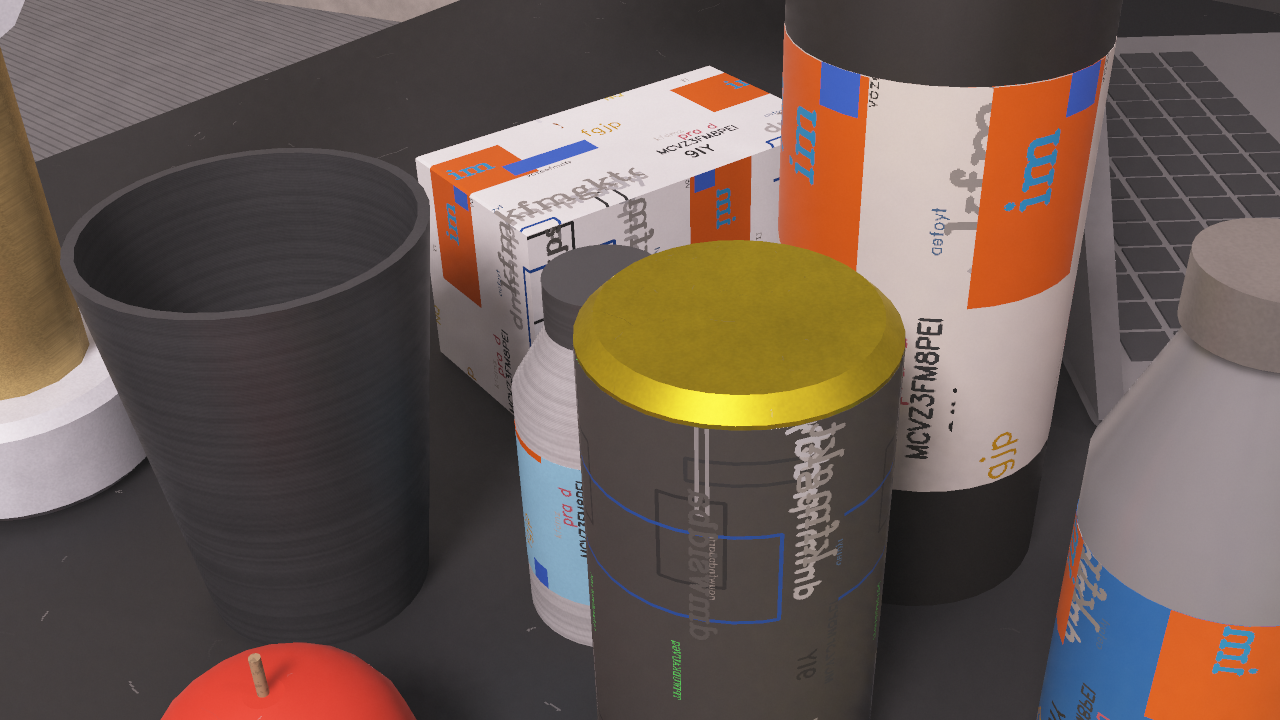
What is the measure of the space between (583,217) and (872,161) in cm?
12.2

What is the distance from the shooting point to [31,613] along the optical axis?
381mm

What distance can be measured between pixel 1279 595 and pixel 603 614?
13.3cm

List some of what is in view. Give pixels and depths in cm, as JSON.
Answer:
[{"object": "can", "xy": [737, 482], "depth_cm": 25.3}]

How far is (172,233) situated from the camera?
0.359 meters

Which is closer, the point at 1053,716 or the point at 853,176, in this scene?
the point at 1053,716

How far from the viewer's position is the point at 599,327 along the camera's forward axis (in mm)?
268

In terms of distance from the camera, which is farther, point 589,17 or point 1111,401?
point 589,17

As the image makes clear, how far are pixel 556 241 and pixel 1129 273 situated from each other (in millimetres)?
220

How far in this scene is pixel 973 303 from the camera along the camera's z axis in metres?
0.320

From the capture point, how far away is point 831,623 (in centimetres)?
28.1

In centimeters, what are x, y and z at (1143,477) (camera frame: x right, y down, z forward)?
(8.9, 2.1, 24.3)

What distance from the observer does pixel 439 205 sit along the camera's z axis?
0.440m

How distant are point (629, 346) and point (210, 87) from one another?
292.7cm

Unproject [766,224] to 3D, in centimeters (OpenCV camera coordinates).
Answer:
(4.2, -4.5, 45.6)

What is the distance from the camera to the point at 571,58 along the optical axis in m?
0.715

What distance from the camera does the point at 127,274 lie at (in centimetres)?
34.8

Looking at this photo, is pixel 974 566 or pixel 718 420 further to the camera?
pixel 974 566
